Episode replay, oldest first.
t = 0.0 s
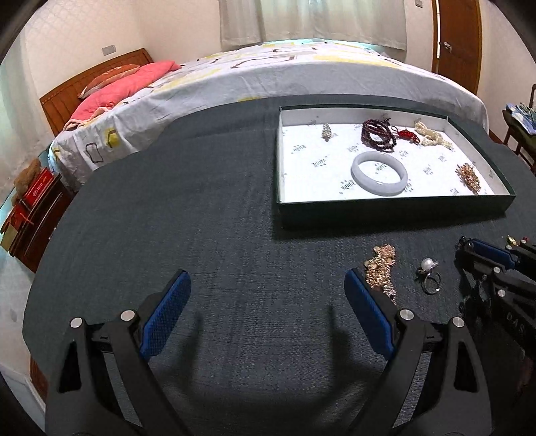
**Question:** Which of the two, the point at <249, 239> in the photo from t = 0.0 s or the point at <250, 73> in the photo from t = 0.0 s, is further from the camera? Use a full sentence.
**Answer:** The point at <250, 73> in the photo from t = 0.0 s sits farther back.

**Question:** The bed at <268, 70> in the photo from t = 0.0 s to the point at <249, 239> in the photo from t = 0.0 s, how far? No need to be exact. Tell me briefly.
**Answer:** I'd say 477 millimetres.

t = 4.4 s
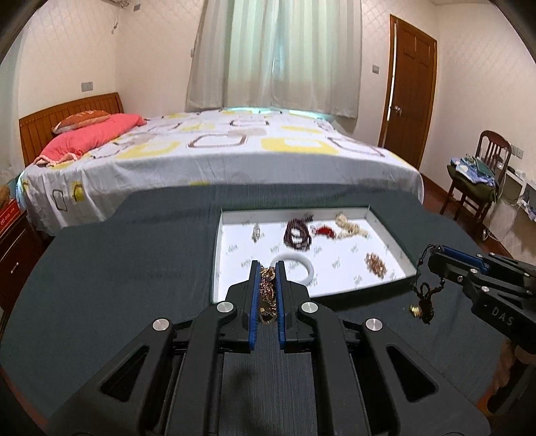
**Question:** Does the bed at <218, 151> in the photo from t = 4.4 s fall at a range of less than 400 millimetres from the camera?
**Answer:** Nope.

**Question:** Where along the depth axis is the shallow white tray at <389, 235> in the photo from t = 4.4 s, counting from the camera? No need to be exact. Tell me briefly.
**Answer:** Roughly 361 millimetres from the viewpoint.

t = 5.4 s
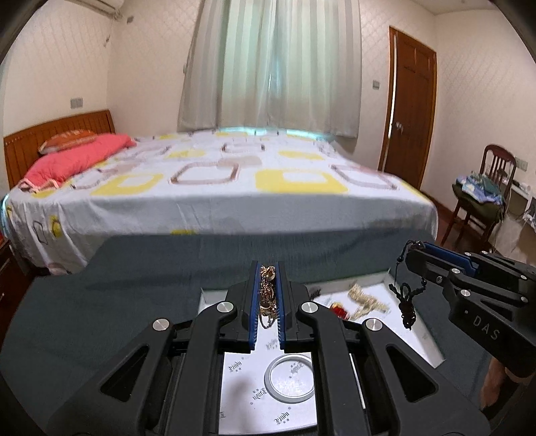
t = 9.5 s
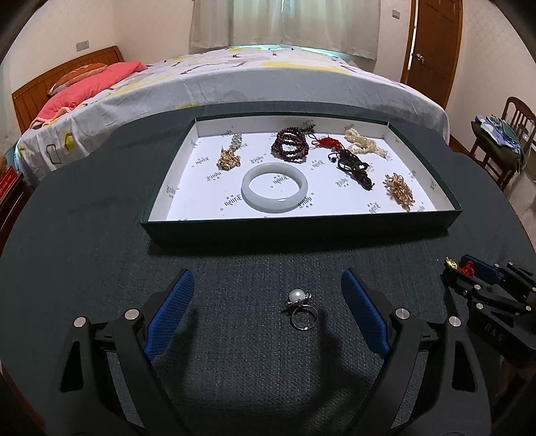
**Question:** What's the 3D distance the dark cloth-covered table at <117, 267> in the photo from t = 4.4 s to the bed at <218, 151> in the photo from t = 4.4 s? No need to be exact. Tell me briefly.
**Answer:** roughly 456 millimetres

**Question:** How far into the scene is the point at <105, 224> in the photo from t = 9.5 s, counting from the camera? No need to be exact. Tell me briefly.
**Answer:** The depth is 185 millimetres.

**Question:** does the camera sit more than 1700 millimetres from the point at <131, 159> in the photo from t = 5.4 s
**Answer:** Nope.

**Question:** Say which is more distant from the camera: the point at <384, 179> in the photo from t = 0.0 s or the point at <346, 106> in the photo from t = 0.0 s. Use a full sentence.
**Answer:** The point at <346, 106> in the photo from t = 0.0 s is the farther one.

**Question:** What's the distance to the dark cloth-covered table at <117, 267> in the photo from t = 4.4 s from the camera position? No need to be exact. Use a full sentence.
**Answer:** The dark cloth-covered table at <117, 267> in the photo from t = 4.4 s sits about 284 millimetres away.

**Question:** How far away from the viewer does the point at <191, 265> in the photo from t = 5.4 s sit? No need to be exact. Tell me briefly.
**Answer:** I'd say 380 millimetres.

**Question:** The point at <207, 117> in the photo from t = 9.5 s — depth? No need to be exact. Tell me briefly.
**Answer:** Roughly 280 millimetres from the viewpoint.

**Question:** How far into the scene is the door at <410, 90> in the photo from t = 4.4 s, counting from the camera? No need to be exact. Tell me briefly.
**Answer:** It's 1610 millimetres away.

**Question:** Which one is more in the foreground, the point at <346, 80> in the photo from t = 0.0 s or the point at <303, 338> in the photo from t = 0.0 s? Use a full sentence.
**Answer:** That's the point at <303, 338> in the photo from t = 0.0 s.

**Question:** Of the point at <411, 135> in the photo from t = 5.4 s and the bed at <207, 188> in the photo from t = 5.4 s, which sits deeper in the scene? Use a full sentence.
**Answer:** The point at <411, 135> in the photo from t = 5.4 s is the more distant one.

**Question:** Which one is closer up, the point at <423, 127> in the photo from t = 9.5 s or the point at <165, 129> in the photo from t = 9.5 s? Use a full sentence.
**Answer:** The point at <165, 129> in the photo from t = 9.5 s is the nearer one.

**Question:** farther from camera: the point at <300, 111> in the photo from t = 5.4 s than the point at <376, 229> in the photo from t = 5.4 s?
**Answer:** Yep.

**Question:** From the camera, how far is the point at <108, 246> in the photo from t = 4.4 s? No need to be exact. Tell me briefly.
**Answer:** That's 323 millimetres.

